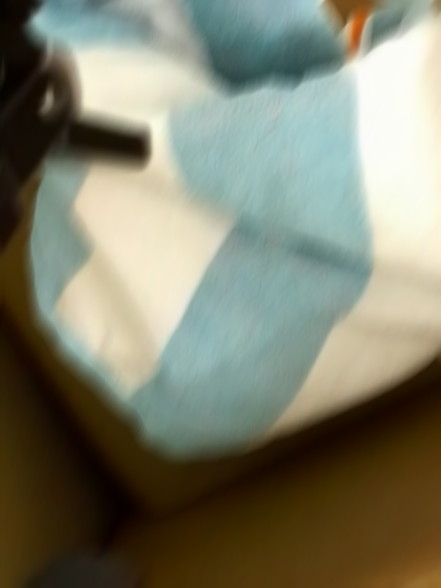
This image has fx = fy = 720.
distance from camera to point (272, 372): 50cm.
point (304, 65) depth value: 45cm.
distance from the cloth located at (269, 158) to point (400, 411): 28cm.
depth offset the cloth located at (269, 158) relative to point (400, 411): -20cm.
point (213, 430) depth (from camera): 54cm.
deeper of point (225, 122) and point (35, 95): Point (225, 122).
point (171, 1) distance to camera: 42cm.
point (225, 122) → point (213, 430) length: 26cm.
